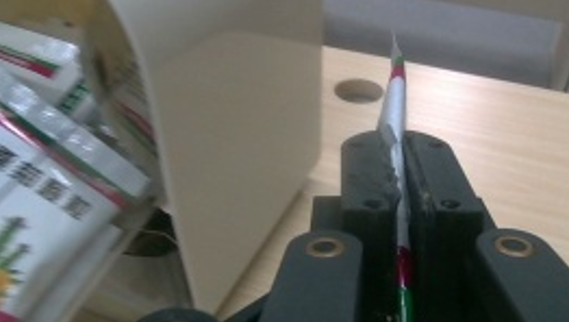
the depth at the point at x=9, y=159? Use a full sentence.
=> In this image, the depth of the point at x=9, y=159 is roughly 15.5 cm.
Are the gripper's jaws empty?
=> No, they hold a thin packet.
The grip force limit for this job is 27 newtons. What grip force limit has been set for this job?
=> The grip force limit is 27 newtons.
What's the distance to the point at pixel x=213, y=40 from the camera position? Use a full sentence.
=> The distance between the camera and the point at pixel x=213, y=40 comes out to 18.2 cm.
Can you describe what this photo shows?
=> A dark gripper holds a thin white packet with red and green bands, seen edge-on, above a light wood surface with a round hole in it. To the left is a smooth cream-coloured panel, and beyond it are more white packets with red and green stripes and dark printed characters.
